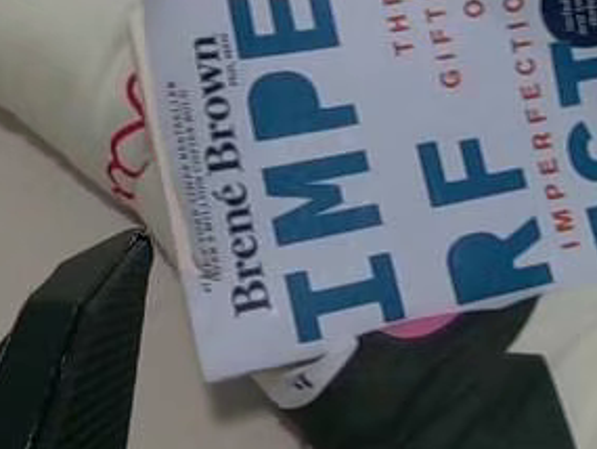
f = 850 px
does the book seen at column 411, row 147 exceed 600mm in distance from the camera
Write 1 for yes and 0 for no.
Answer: 0
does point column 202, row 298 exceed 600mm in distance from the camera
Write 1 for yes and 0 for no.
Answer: 0
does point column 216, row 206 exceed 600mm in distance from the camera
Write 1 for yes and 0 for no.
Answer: 0
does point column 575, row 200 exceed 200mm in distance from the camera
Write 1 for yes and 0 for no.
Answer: 1
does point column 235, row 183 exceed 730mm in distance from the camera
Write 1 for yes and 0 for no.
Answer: 0
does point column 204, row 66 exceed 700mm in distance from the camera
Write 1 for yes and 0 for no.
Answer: 0
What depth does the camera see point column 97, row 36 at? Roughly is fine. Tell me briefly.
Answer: Roughly 352mm.
